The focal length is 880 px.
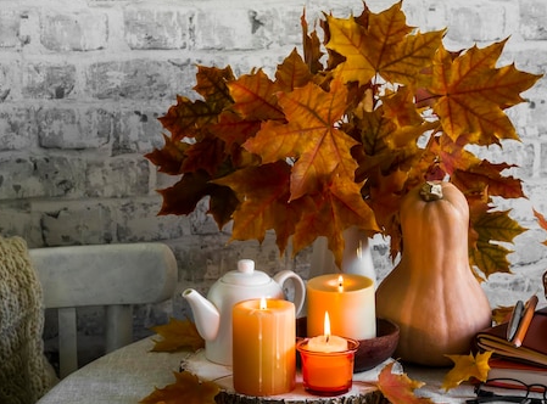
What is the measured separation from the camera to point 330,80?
1.15 metres

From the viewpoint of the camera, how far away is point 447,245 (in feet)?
3.76

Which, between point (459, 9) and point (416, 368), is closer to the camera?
point (416, 368)

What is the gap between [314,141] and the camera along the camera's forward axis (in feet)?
3.54

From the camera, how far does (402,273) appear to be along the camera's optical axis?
1.18 metres

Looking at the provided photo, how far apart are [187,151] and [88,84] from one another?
36 cm

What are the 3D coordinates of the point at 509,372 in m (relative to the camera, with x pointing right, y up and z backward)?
(0.29, -0.21, -1.09)

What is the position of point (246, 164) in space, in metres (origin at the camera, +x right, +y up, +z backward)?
(-0.04, 0.05, -1.24)

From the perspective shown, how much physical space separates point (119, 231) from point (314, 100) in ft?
2.06

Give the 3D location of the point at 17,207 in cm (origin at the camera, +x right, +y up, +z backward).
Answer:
(-44, -1, -152)

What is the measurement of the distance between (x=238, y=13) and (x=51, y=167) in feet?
1.38

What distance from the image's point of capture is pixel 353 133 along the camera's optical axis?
118 cm

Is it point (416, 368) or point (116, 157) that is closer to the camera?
point (416, 368)

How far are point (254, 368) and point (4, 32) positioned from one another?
785mm

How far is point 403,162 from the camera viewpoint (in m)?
1.18

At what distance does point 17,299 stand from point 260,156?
0.44 m

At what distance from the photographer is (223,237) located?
5.30ft

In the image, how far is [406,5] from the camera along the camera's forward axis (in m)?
1.60

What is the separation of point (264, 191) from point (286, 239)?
2.7 inches

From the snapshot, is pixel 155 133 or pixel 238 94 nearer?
pixel 238 94

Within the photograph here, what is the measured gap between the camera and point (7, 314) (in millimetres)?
1289
